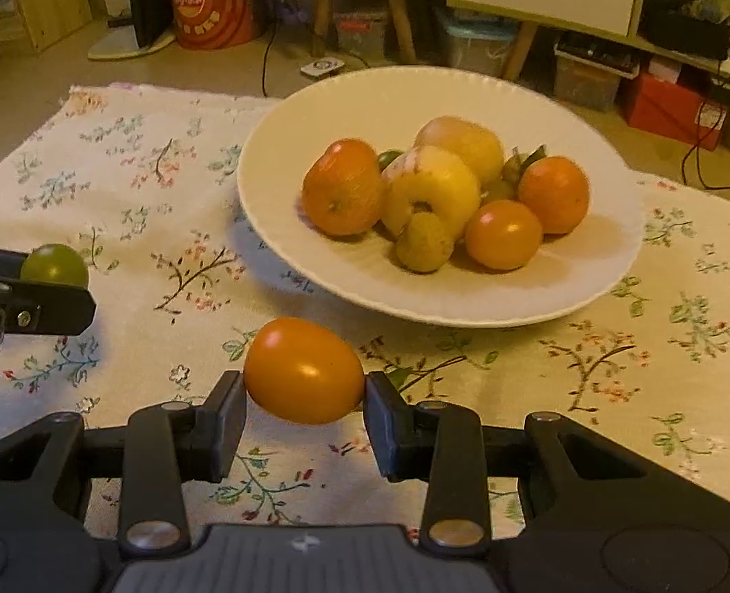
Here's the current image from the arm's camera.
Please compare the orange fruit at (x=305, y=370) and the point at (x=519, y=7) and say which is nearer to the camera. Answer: orange fruit at (x=305, y=370)
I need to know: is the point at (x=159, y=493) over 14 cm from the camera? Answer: no
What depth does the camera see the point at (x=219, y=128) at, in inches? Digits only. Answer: 13.4
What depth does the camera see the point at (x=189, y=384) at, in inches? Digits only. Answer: 8.5
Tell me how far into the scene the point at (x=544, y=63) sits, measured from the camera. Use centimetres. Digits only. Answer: 103.5
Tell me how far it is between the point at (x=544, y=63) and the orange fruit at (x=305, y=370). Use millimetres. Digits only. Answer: 1138
